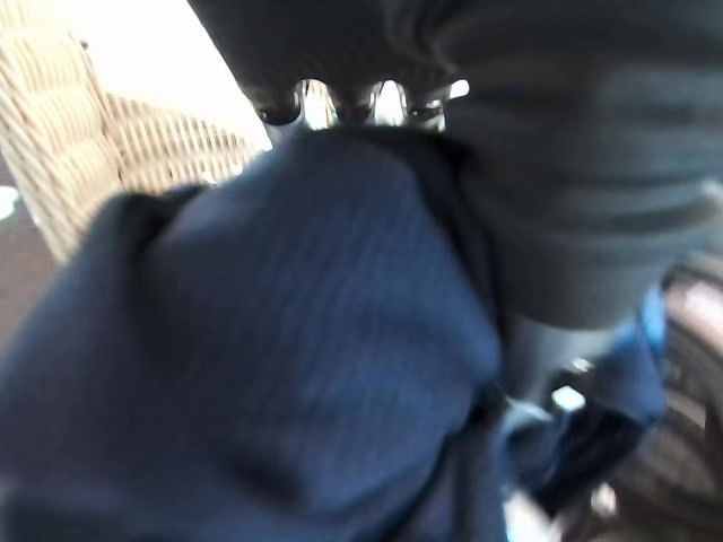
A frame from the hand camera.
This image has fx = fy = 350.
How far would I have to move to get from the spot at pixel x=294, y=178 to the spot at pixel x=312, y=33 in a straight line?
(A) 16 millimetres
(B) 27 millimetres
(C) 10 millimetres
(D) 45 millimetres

(B) 27 millimetres

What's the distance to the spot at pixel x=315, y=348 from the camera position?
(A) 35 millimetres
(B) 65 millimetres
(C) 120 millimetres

(B) 65 millimetres

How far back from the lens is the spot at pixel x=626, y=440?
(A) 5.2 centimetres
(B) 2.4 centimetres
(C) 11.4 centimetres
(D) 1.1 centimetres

(C) 11.4 centimetres

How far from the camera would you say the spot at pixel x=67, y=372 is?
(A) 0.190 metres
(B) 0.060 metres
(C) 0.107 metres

(B) 0.060 metres

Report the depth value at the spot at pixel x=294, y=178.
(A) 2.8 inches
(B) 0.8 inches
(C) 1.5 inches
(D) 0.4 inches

(A) 2.8 inches

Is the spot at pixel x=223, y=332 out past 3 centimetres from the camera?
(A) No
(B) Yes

(B) Yes

